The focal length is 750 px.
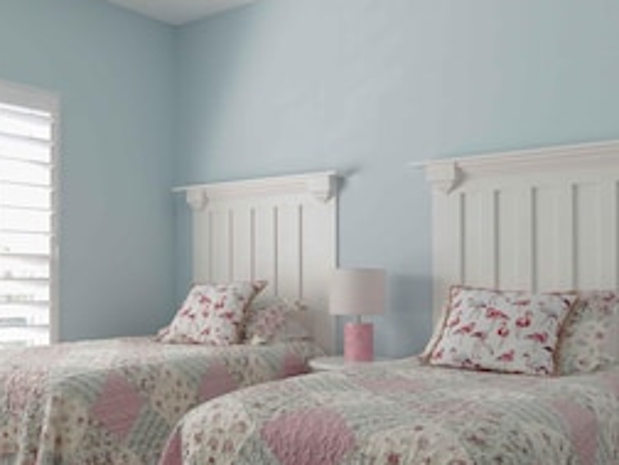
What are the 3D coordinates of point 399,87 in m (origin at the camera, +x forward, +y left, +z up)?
(4.16, -0.45, 0.76)

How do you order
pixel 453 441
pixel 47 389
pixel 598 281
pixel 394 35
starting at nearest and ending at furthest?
pixel 453 441, pixel 47 389, pixel 598 281, pixel 394 35

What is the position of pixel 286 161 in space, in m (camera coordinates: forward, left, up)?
(4.54, 0.16, 0.42)

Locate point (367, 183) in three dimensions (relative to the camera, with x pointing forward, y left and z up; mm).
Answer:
(4225, -293, 262)

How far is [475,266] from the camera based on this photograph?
3832 millimetres

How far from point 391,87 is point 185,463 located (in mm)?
2629

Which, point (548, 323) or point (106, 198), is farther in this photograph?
point (106, 198)

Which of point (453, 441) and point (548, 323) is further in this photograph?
point (548, 323)

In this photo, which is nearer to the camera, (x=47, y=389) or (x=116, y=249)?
(x=47, y=389)

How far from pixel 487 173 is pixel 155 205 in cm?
214

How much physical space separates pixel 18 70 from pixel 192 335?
177cm

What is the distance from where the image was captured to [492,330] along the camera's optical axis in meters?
3.15

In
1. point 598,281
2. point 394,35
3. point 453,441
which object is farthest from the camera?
point 394,35

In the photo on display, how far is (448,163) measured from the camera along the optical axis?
3.88 metres

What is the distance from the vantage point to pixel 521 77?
12.6 feet

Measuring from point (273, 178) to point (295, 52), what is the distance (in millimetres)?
752

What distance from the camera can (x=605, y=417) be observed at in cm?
247

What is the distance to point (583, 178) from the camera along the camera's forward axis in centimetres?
358

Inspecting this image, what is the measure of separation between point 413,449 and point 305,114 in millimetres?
2908

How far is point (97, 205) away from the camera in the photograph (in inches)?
175

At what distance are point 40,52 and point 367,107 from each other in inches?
73.8

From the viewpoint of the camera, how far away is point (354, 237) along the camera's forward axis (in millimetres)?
4241

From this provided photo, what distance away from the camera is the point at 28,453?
273cm
